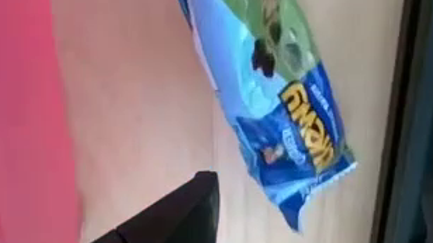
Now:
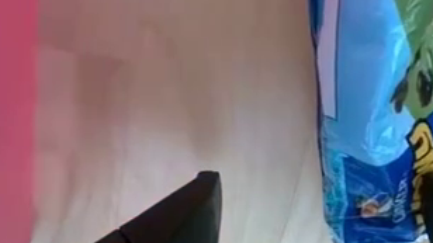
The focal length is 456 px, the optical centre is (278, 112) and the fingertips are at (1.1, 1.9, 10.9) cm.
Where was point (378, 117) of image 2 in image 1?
[245, 82]
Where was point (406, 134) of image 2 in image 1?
[278, 92]
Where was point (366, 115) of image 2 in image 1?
[235, 82]
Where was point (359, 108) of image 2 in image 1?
[229, 79]
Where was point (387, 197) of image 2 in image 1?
[277, 143]
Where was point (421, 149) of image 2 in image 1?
[292, 103]
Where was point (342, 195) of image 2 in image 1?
[250, 150]
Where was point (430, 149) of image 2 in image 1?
[302, 103]
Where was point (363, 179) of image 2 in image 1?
[255, 132]
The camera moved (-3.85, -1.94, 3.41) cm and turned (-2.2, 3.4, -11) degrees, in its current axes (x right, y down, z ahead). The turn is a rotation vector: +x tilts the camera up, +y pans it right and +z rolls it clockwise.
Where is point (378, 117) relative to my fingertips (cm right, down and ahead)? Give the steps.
In image 1: (245, 82)
Lens distortion: small
With the camera's turn undone = (245, 82) rotated by (2.2, -3.4, 11) degrees = (226, 56)
Disparity in x = 226 - 378 = -152 px
Pixels from centre = 226 - 278 = -52 px
Depth = (focal length · move right - pixels from centre · move ahead) / disparity = (456 · (-3.85) - (-52) · 3.41) / (-152) = (-1755.6 - (-177.32)) / (-152) = -1578.28 / (-152) = 10.4 cm
Right of the camera = (x - centre x) · depth / focal length = (378 - 278) · 10.4 / 456 = 2.3 cm
Down from the camera = (y - centre y) · depth / focal length = (117 - 112) · 10.4 / 456 = 0.1 cm
From the fingertips = (right, down, depth) - fingertips = (2.3, 0.1, 10.4) - (1.1, 1.9, 10.9) = (1.2, -1.8, -0.5) cm
Would closing now pinch that exact spot? maybe
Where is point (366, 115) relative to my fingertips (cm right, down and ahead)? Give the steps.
In image 1: (235, 82)
Lens distortion: small
With the camera's turn undone = (235, 82) rotated by (2.2, -3.4, 11) degrees = (216, 54)
Disparity in x = 216 - 366 = -150 px
Pixels from centre = 216 - 278 = -62 px
Depth = (focal length · move right - pixels from centre · move ahead) / disparity = (456 · (-3.85) - (-62) · 3.41) / (-150) = (-1755.6 - (-211.42)) / (-150) = -1544.18 / (-150) = 10.3 cm
Right of the camera = (x - centre x) · depth / focal length = (366 - 278) · 10.3 / 456 = 2.0 cm
Down from the camera = (y - centre y) · depth / focal length = (115 - 112) · 10.3 / 456 = 0.1 cm
From the fingertips = (right, down, depth) - fingertips = (2.0, 0.1, 10.3) - (1.1, 1.9, 10.9) = (0.9, -1.8, -0.6) cm
Would closing now pinch that exact spot? no
